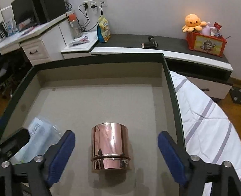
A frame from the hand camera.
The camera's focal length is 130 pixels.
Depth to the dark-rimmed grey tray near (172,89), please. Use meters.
0.16 m.
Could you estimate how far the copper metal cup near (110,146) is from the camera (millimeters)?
127 mm.
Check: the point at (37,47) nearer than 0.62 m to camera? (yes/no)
No.
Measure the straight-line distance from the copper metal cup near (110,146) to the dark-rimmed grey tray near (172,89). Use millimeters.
104 mm.
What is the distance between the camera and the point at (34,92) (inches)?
10 in.
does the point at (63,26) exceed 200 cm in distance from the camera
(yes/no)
No.
